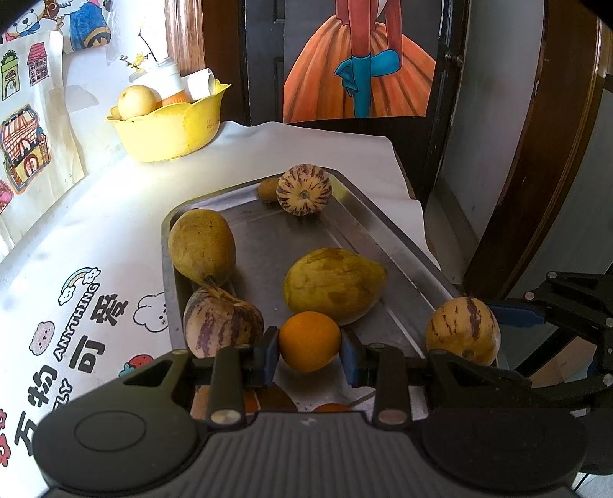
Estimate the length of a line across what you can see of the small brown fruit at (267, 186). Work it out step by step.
Physical size ≈ 2.9 cm
Opposite edges: (266, 204), (268, 177)
Apparent size = sqrt((268 - 266)^2 + (204 - 177)^2) = 27 px
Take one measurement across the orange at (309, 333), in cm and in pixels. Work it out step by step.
Physical size ≈ 3.1 cm
Opposite edges: (309, 311), (309, 372)
Apparent size = 372 - 311 = 61 px
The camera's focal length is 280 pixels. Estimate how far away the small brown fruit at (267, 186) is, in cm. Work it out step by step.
Depth = focal length * physical size / apparent size = 280 * 2.9 / 27 = 30.1 cm
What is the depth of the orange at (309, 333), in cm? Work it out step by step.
Depth = focal length * physical size / apparent size = 280 * 3.1 / 61 = 14.2 cm
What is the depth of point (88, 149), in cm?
32.8
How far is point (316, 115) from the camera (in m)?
0.77
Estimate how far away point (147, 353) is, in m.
0.17
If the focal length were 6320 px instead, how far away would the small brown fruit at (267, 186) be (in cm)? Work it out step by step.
Depth = focal length * physical size / apparent size = 6320 * 2.9 / 27 = 678.8 cm
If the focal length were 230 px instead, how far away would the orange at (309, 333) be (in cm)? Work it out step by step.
Depth = focal length * physical size / apparent size = 230 * 3.1 / 61 = 11.7 cm
